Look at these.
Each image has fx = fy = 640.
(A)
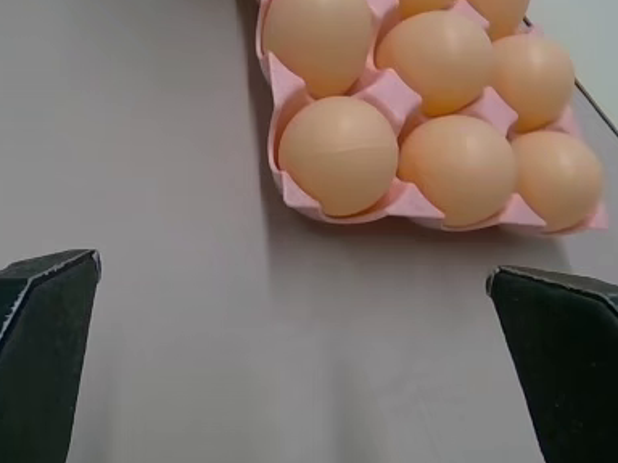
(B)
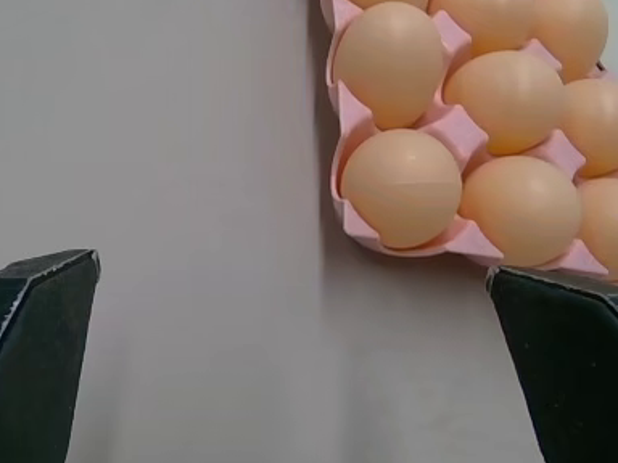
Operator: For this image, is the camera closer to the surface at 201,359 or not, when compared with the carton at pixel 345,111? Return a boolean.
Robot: true
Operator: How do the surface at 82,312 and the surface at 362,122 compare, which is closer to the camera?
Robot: surface at 82,312
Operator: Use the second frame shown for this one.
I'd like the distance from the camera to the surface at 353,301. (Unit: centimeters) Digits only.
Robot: 21.5
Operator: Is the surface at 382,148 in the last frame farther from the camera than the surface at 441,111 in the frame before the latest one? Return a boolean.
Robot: false
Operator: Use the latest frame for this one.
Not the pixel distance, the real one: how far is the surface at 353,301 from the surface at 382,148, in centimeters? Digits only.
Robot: 5.1
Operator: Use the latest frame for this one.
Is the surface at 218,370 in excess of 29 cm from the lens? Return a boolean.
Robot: false
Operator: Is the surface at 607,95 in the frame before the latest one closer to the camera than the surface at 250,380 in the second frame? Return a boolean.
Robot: false
